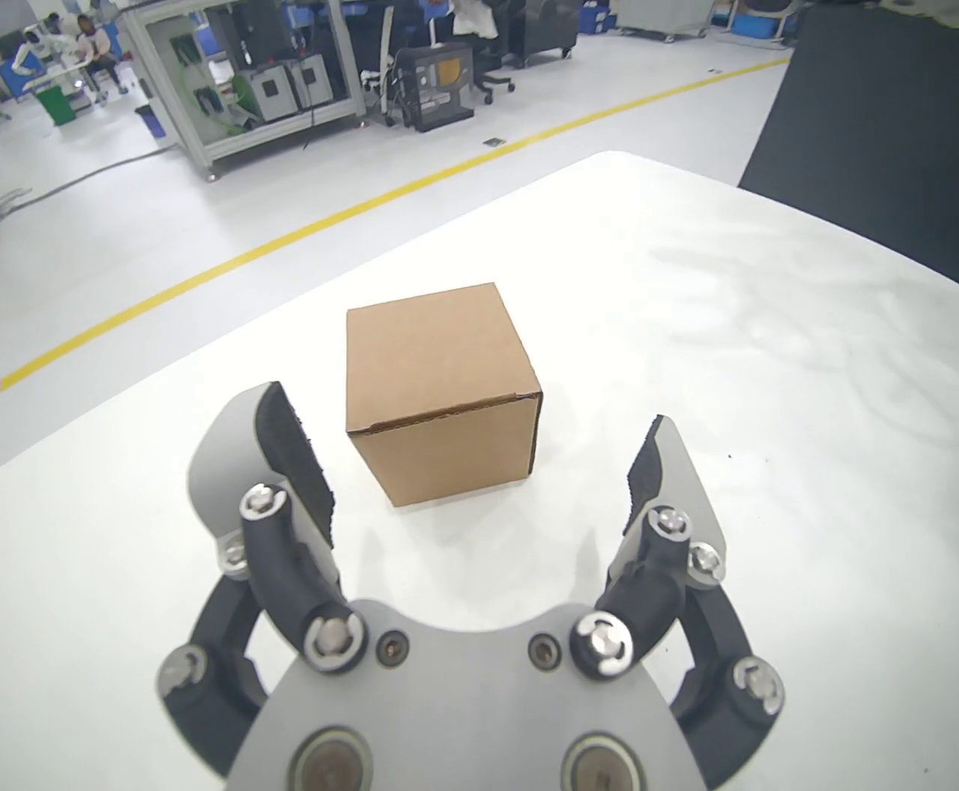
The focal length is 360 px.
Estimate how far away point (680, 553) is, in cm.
7.7
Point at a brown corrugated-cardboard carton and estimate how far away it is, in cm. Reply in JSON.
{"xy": [444, 396], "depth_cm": 14.7}
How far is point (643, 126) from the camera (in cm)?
228.8
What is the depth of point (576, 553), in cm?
18.4
